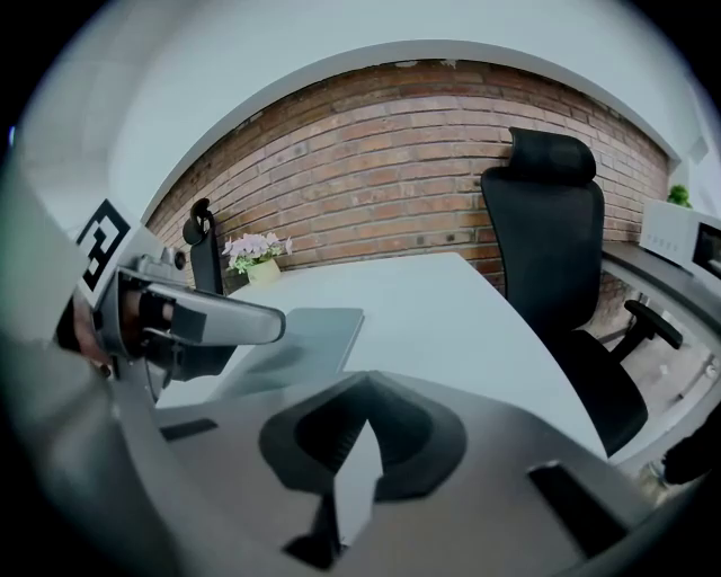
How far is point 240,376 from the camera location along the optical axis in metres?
0.18

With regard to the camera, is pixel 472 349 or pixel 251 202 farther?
pixel 251 202

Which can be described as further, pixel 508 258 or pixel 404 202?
pixel 404 202

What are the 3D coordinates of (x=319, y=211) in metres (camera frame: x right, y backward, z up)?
(-0.175, -0.598, 0.286)

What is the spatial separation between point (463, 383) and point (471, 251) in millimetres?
556

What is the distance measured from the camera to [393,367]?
17.7 cm

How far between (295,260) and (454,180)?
68.7cm

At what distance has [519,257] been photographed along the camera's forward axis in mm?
392

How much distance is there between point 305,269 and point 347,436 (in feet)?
2.04

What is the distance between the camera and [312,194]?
0.57 m

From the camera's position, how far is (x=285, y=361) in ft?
0.66

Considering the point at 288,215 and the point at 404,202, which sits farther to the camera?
the point at 288,215

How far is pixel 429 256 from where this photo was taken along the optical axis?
1.718 feet

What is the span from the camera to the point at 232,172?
0.57 m

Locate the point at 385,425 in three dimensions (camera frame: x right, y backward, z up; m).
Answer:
(0.012, -0.083, -0.081)

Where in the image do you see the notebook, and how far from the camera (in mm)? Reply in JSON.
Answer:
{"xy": [321, 327], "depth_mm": 264}

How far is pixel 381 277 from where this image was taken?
425mm

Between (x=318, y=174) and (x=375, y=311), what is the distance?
552 millimetres
